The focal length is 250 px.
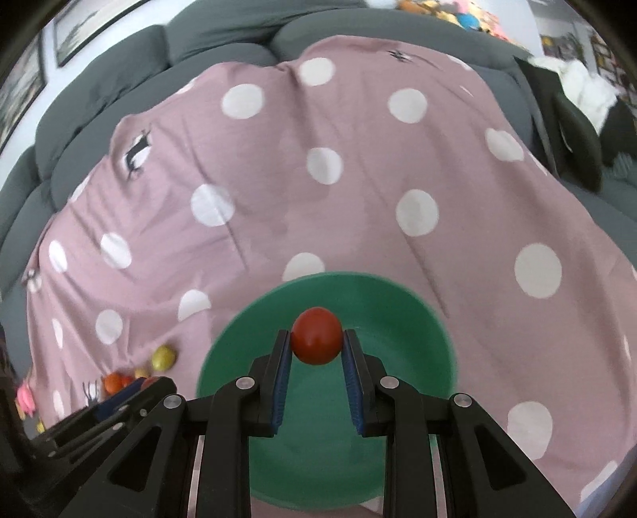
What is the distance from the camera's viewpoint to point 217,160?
1.049 ft

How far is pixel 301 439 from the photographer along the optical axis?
0.190 meters

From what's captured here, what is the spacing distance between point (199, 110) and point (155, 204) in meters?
0.165

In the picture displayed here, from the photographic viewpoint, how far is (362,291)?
23.3cm

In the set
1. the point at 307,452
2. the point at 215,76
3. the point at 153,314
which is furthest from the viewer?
the point at 153,314

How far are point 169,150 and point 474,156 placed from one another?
0.458m

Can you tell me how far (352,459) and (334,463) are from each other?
0.016 m

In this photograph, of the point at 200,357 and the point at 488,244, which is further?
the point at 200,357

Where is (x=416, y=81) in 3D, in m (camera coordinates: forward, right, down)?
(0.306, 0.173, -0.335)

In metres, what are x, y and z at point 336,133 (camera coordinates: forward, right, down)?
(0.371, 0.032, -0.237)

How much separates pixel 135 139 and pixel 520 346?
644mm

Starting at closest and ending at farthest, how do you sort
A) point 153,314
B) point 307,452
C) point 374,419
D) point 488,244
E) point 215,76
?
1. point 374,419
2. point 307,452
3. point 488,244
4. point 215,76
5. point 153,314

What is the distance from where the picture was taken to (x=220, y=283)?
39.5 cm

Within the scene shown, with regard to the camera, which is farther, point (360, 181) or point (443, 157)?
point (360, 181)

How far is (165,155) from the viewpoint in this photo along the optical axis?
29.9 cm

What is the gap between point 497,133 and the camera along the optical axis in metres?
0.247

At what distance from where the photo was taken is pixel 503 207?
0.815 ft

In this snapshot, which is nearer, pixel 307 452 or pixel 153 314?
pixel 307 452

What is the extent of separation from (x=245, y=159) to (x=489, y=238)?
0.363 m

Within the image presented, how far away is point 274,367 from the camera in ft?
0.288

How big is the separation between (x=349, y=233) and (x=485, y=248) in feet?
0.679

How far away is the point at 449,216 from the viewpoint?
0.294 meters

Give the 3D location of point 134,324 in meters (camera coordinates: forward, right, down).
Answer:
(0.357, -0.339, 0.096)
